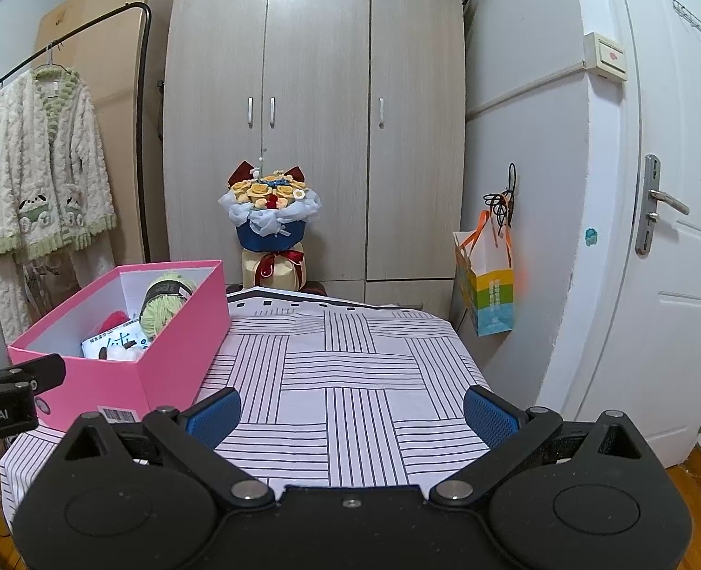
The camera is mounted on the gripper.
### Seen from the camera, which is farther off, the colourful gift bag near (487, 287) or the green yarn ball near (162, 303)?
The colourful gift bag.

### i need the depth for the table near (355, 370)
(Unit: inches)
About 17.7 inches.

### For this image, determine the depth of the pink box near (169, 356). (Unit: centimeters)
About 31.3 centimeters.

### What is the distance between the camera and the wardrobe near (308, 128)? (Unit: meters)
About 1.061 meters.

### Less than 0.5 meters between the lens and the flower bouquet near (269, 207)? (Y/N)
N.

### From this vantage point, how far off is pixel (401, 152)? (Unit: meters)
About 1.124 meters.

